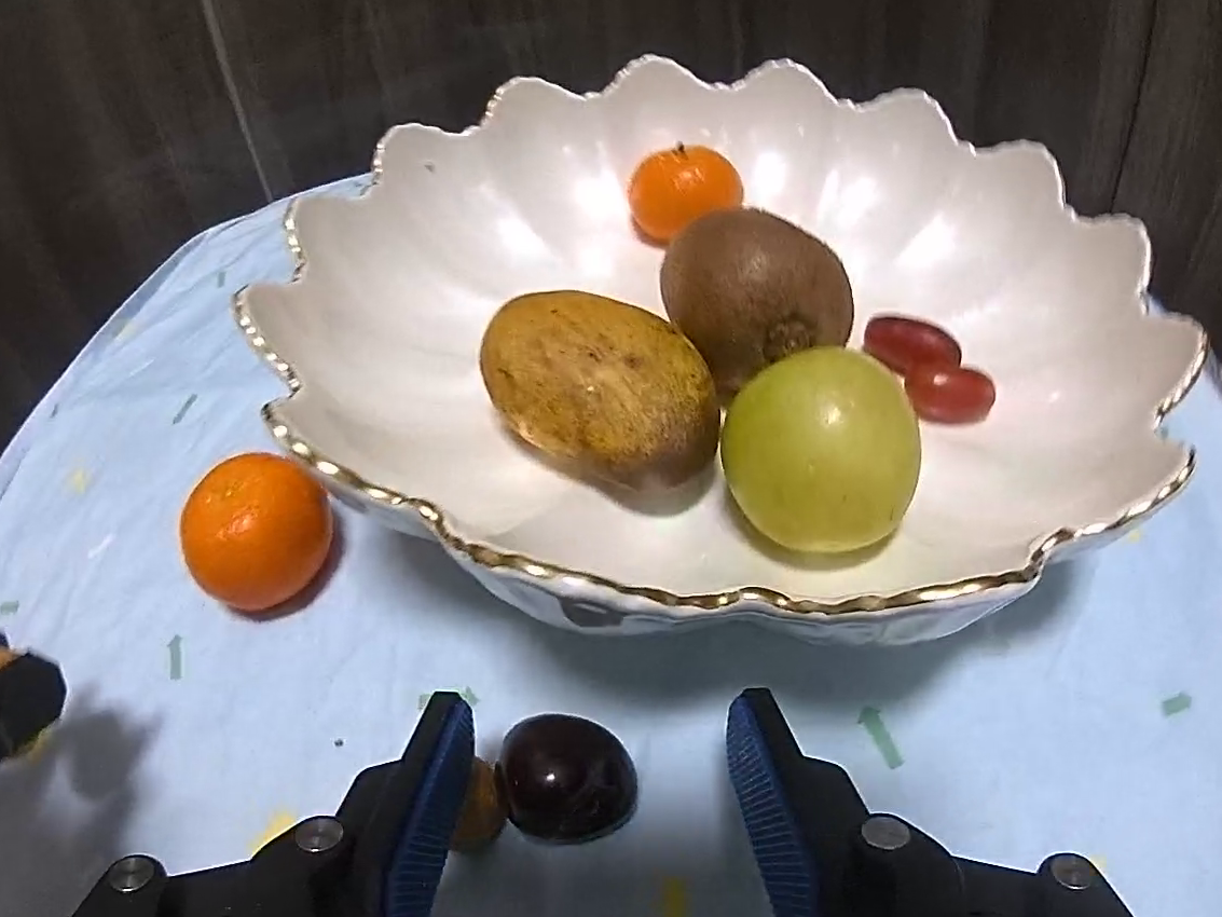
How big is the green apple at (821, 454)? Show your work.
Real size ≈ 4.7 cm
Edge pixels: (821, 346), (821, 557)
Apparent size = 557 − 346 = 211 px
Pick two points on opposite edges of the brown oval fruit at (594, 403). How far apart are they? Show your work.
Real size ≈ 4.8 cm
Edge pixels: (565, 472), (637, 308)
Apparent size = √((637 − 565)² + (472 − 308)²) = 179 px
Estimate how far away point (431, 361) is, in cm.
20.9
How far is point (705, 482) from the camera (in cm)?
17.3
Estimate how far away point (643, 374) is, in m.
0.160
